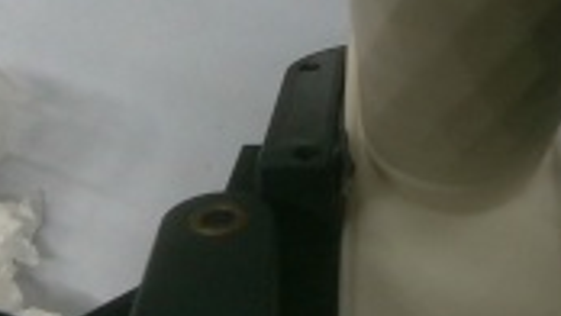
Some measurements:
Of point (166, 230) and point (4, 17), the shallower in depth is point (166, 230).
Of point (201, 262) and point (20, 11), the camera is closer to point (201, 262).
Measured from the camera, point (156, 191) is 18.1 cm away.
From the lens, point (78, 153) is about 18.7 cm away.
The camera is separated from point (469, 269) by 7.8 cm.
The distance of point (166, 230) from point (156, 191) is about 10.7 cm.
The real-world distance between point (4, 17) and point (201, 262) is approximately 16.1 cm.
